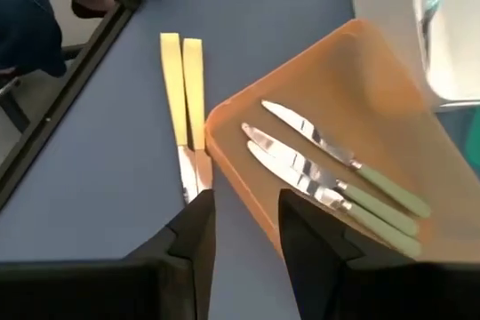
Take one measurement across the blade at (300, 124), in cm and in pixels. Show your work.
Physical size ≈ 11.0 cm
Endpoints: (267, 100), (350, 160)
Apparent size = √((350 - 267)² + (160 - 100)²) = 102 px
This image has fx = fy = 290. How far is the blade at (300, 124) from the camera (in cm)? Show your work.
Distance from the camera = focal length × physical size / apparent size = 290 × 11.0 / 102 = 31.3 cm
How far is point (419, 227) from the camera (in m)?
0.308
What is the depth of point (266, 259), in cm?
28.2
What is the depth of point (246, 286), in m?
0.275
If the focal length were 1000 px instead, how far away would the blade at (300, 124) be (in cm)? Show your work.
Distance from the camera = focal length × physical size / apparent size = 1000 × 11.0 / 102 = 107.8 cm
